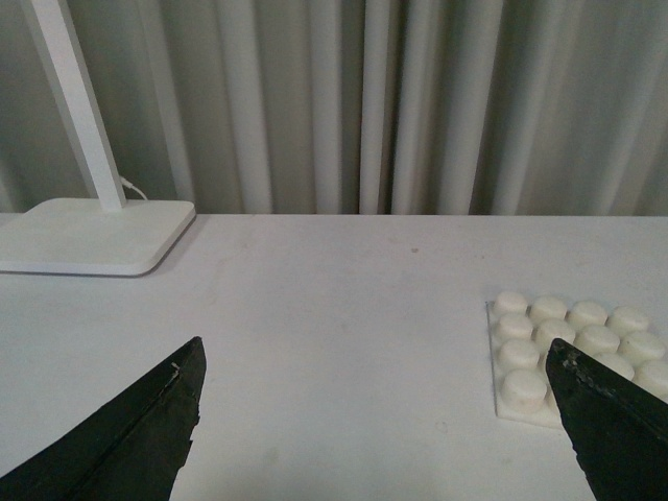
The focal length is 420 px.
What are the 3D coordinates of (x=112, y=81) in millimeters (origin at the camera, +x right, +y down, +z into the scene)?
(-286, -224, 530)

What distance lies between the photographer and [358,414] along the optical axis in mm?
286

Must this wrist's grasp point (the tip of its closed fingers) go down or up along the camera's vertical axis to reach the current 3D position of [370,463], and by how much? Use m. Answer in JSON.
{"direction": "down", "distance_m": 0.106}

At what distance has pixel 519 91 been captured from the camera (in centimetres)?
49.0

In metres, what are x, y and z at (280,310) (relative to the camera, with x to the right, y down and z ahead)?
(-0.050, 0.051, 0.388)

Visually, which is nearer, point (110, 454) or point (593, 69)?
point (110, 454)

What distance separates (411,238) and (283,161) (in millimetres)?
210

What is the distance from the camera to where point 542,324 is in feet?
1.109

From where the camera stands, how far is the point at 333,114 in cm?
51.7

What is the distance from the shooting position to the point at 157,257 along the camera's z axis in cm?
44.5

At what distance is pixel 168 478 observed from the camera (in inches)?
3.31

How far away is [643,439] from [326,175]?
20.41 inches

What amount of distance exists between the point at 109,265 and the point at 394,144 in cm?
36.6

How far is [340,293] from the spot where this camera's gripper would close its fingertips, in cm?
31.0

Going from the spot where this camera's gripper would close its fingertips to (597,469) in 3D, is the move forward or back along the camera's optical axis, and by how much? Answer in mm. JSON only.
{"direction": "back", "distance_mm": 18}

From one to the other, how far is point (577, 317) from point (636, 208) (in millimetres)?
341

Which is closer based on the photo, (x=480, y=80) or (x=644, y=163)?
(x=480, y=80)

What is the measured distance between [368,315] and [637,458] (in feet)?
1.015

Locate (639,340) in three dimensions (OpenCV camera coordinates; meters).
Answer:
(0.232, 0.065, 0.314)

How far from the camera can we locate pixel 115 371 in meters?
0.318

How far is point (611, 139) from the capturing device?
51.5cm

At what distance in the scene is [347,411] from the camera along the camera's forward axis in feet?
0.947

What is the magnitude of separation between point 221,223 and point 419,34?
1.088 feet

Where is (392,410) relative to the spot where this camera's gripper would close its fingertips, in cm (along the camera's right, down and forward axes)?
(3.3, 8.5, 18.8)

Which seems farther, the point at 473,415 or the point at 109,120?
the point at 109,120

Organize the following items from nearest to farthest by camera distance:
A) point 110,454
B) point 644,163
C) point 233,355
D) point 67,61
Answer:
1. point 110,454
2. point 233,355
3. point 67,61
4. point 644,163

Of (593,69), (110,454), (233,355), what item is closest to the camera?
(110,454)
